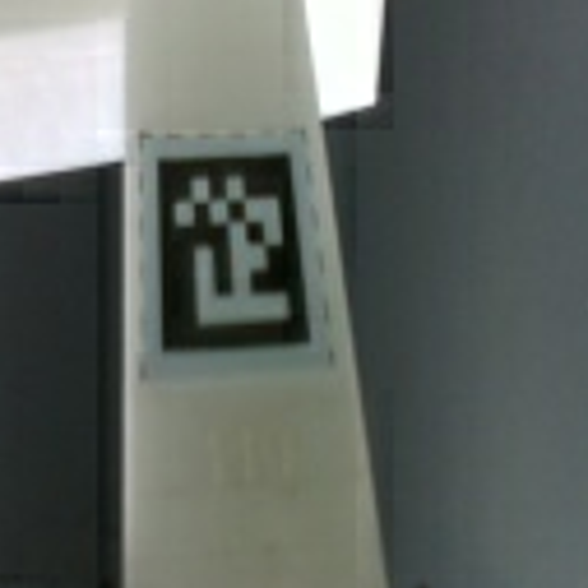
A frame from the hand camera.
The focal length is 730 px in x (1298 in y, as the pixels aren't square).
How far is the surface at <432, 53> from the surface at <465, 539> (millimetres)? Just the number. 179
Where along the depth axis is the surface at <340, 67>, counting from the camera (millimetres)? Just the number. 196
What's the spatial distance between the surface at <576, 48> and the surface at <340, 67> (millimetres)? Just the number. 91
